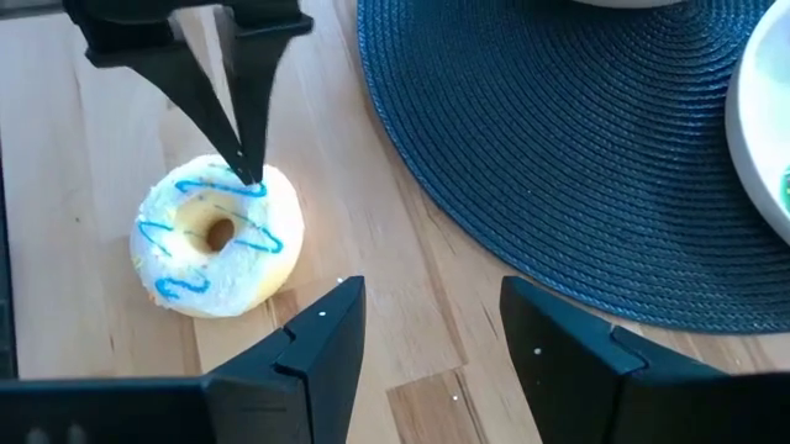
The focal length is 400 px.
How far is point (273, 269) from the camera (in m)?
0.19
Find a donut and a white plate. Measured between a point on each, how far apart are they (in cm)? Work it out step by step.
Donut: pixel (217, 232), depth ≈ 21.0 cm
White plate: pixel (758, 94), depth ≈ 20.7 cm
Gap in the image plane ≈ 29.2 cm
Depth gap = 21.0 - 20.7 = 0.3 cm
Distance = √(gap in the image plane² + depth gap²) = √(29.2² + 0.3²) = 29.2 cm
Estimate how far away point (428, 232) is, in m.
0.22
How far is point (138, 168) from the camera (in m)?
0.23
